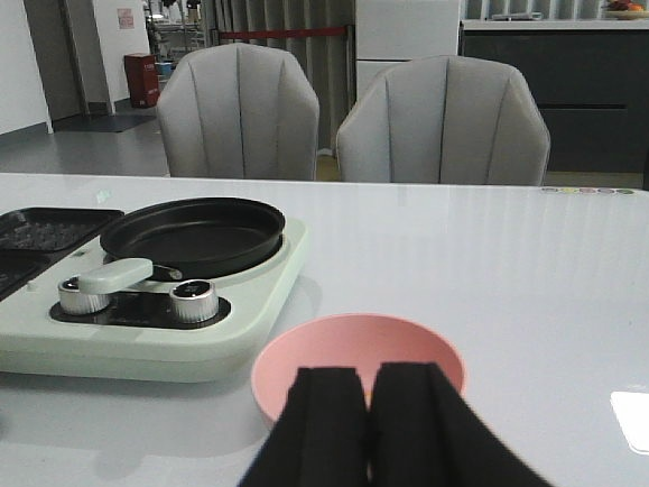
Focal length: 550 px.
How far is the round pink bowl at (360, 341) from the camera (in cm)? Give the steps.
True span ~ 13.0 cm
Edges: (251, 378), (450, 344)
Span in pixels = sqrt((450 - 251)**2 + (378 - 344)**2) = 202 px
Depth = focal length * true span / span in pixels = 550 * 13.0 / 202 = 35.4 cm
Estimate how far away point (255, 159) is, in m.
1.823
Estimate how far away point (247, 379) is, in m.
0.425
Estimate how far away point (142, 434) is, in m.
0.374
